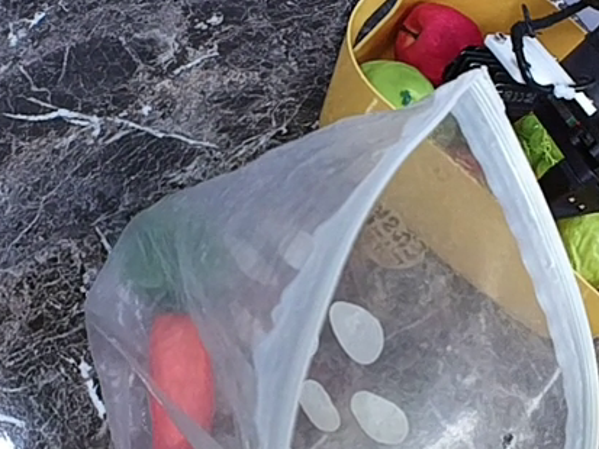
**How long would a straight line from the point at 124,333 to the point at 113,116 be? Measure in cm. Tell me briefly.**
Best guess: 16.7 cm.

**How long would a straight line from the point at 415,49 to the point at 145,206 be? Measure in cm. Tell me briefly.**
Best guess: 24.7 cm.

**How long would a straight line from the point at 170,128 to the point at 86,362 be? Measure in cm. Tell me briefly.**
Best guess: 18.1 cm.

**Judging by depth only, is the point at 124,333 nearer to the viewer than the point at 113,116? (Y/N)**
Y

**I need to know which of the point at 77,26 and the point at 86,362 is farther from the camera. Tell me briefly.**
The point at 77,26 is more distant.

